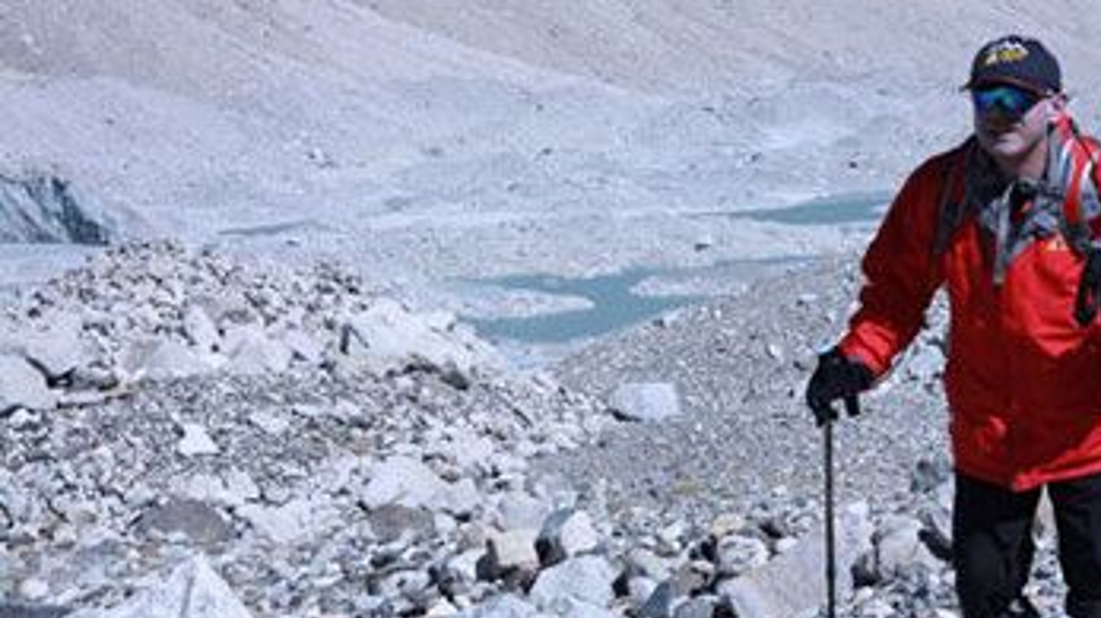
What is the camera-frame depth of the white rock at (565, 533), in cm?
916.4
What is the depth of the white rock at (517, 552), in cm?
907.8
